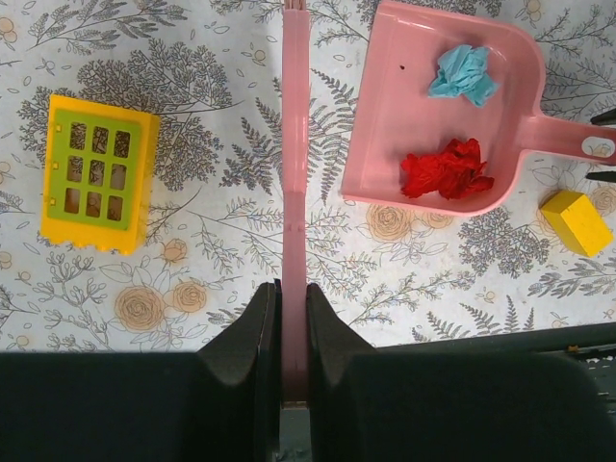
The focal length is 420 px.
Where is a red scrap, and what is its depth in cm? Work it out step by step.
Pixel: (446, 172)
Edges: (404, 186), (480, 161)
Size in pixels = sqrt((480 - 404)^2 + (186 - 161)^2) = 80 px
True size: about 6.1 cm
Distance = focal length * true size / size in pixels = 420 * 6.1 / 80 = 32.0 cm
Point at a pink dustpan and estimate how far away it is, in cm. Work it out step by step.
Pixel: (406, 122)
Edges: (483, 212), (518, 29)
Size in pixels = sqrt((518 - 483)^2 + (212 - 29)^2) = 186 px
True size: about 13.4 cm
Distance = focal length * true size / size in pixels = 420 * 13.4 / 186 = 30.3 cm
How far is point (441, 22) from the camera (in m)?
0.297
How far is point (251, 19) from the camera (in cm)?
29.7
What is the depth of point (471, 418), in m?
0.031
